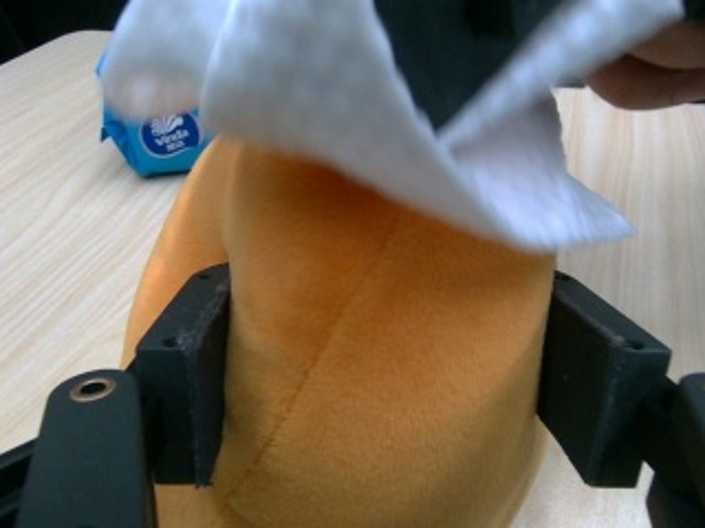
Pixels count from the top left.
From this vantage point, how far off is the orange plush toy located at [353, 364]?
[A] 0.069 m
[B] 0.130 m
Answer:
[A] 0.069 m
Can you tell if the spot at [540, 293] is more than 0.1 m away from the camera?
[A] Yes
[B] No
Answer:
[B] No
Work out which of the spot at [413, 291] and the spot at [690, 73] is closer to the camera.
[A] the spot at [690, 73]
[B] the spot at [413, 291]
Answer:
[B] the spot at [413, 291]
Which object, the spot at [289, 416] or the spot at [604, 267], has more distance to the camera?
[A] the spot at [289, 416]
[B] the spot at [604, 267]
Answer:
[B] the spot at [604, 267]
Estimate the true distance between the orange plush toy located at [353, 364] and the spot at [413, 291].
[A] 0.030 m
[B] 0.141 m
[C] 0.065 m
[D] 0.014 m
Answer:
[D] 0.014 m
